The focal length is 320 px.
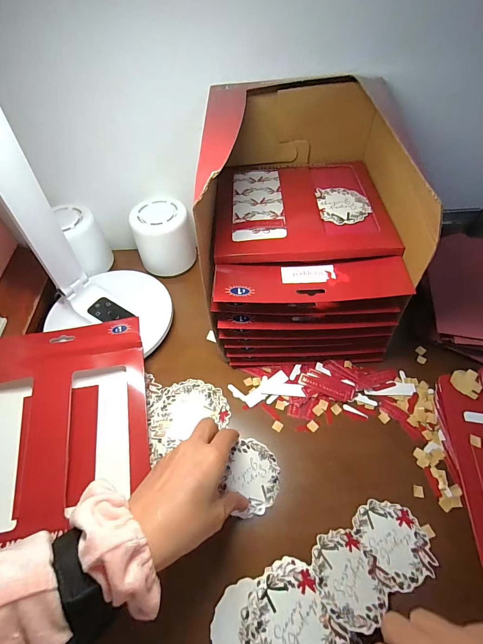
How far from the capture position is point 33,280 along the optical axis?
0.506 m

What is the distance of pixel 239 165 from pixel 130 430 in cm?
36.8

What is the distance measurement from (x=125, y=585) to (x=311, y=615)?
168mm

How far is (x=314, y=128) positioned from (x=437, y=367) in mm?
338

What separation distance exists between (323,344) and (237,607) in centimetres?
26.9

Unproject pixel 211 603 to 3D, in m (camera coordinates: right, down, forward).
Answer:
(-0.026, 0.243, 0.280)

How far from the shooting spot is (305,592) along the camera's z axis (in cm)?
26.5

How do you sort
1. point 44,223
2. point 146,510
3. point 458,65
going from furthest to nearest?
point 458,65
point 44,223
point 146,510

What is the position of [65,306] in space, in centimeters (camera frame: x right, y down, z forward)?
(-24.2, -2.1, 44.7)

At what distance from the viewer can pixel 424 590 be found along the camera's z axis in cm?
28.0

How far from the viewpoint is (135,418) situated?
1.158ft

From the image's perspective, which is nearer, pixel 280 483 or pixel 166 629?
pixel 166 629

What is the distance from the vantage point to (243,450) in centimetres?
33.6

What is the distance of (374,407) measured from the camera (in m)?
0.379

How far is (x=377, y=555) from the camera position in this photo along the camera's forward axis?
297 millimetres

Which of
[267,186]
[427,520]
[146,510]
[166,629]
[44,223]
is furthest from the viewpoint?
[267,186]

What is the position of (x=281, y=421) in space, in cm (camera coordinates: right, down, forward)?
(4.6, 11.4, 37.4)

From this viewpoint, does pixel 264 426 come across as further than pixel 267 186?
No

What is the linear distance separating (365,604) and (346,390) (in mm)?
195

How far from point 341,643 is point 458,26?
900 mm

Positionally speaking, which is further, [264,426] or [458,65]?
[458,65]

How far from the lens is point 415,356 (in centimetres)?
41.9

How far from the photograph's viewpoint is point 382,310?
0.343m
